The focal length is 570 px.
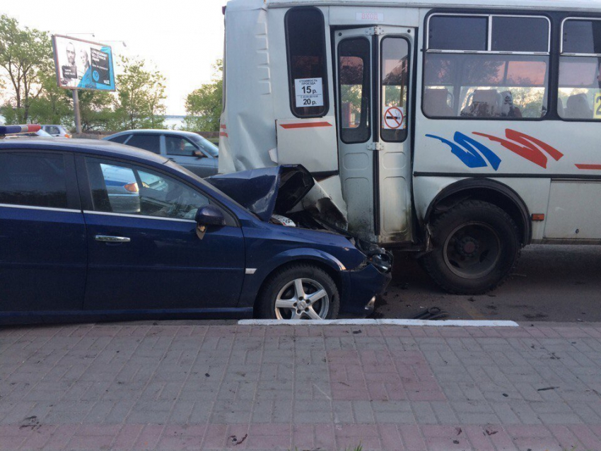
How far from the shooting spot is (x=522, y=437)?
331 cm

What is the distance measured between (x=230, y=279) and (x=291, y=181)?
142 cm

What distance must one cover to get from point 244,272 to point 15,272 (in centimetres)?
181

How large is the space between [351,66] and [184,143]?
6.42 metres

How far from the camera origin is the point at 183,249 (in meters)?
4.73

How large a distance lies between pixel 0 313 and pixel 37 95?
39270 mm

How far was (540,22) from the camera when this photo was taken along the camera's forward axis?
6250 millimetres

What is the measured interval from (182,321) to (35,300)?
121 centimetres

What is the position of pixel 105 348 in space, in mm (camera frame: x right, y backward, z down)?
(-1490, -4379, 944)

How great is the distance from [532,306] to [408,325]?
6.97 feet

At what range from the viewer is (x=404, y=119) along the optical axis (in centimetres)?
639

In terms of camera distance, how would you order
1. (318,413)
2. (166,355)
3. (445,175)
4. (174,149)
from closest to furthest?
(318,413) < (166,355) < (445,175) < (174,149)

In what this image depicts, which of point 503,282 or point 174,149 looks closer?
point 503,282

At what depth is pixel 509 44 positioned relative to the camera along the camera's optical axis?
20.5ft

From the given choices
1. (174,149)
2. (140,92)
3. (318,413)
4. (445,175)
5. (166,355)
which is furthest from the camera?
(140,92)

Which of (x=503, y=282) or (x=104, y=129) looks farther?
(x=104, y=129)

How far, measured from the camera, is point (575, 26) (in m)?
6.29

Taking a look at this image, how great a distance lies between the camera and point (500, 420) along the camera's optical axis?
3486 mm

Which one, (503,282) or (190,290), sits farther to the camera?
(503,282)

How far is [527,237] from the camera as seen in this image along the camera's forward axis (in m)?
6.47

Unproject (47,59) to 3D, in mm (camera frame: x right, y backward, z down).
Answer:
(-17130, -38688, -11253)

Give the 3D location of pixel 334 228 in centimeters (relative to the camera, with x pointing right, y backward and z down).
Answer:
(34, -574, 3)

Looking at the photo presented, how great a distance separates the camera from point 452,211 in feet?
21.0
